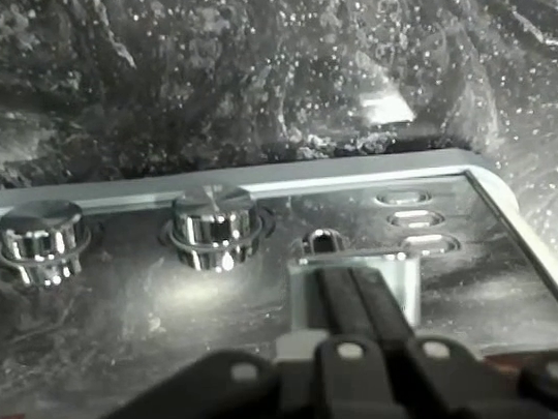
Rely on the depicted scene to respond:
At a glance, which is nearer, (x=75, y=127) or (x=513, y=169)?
(x=75, y=127)

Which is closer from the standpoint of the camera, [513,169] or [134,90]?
[134,90]

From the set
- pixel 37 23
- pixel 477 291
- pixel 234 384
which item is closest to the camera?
pixel 234 384

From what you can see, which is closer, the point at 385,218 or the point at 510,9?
the point at 385,218

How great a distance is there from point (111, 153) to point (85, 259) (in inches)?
2.45

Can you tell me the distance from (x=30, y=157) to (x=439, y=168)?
153 mm

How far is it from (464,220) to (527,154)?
82 millimetres

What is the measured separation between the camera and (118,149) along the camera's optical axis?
0.289 meters

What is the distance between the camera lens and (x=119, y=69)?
0.909ft

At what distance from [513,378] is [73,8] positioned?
0.668ft

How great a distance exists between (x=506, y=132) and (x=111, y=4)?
6.20 inches

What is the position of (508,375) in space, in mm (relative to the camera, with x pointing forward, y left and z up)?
(131, -38, -28)

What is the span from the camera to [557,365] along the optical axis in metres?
0.125

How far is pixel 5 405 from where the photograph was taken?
182 mm

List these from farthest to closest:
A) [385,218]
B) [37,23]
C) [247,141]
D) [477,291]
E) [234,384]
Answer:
1. [247,141]
2. [37,23]
3. [385,218]
4. [477,291]
5. [234,384]

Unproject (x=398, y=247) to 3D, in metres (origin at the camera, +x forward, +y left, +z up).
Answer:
(0.227, -0.035, -0.011)

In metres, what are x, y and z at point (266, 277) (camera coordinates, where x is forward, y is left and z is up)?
(0.229, 0.004, -0.021)

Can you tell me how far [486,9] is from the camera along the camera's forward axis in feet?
0.934

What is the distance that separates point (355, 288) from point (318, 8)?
15.0 cm

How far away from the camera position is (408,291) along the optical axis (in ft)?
0.577

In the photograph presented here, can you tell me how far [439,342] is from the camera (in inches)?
5.21

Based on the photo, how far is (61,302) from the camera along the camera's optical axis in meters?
0.222

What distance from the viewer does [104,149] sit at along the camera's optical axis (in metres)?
0.288
